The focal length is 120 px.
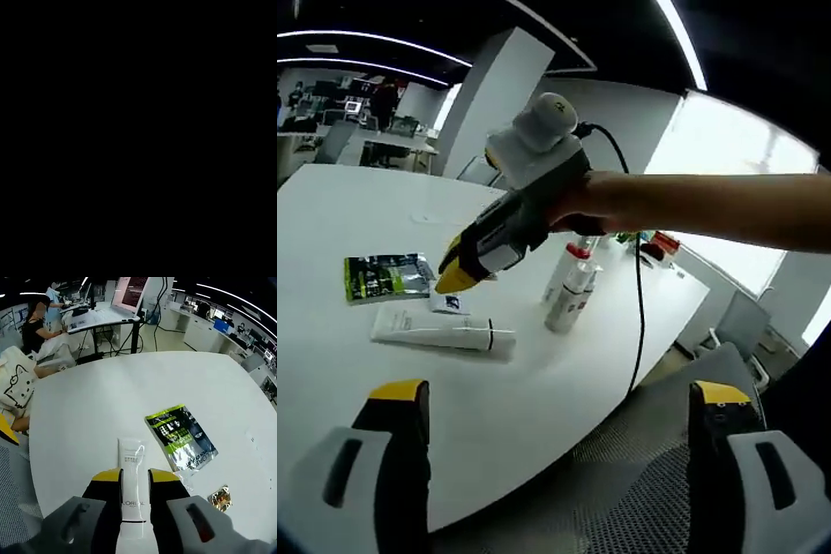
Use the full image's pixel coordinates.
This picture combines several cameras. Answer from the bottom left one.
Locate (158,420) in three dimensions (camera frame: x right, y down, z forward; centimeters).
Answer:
(4.5, 1.2, 27.1)

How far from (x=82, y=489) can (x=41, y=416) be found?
0.686ft

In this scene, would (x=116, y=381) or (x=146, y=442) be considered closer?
(x=146, y=442)

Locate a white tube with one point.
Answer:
(132, 499)

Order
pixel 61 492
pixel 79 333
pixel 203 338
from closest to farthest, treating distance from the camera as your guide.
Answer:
1. pixel 61 492
2. pixel 79 333
3. pixel 203 338

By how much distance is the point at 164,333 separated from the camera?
2.547m

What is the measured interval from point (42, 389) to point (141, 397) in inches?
12.05

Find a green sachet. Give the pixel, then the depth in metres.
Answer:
[181,438], 0.250 metres

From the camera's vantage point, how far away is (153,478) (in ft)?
0.313

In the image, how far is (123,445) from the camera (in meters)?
0.232

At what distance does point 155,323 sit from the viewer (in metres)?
2.841

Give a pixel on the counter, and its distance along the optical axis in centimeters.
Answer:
[86,415], 25.9 centimeters

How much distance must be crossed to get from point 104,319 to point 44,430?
41.4 cm

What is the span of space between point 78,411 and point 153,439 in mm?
181

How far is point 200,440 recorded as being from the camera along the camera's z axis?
0.822 feet

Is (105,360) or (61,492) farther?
(105,360)

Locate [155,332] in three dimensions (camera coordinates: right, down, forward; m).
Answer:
(0.427, -2.046, 2.495)

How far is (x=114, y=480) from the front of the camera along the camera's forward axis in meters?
0.082

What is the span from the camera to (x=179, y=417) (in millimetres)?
282

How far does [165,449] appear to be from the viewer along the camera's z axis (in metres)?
0.234
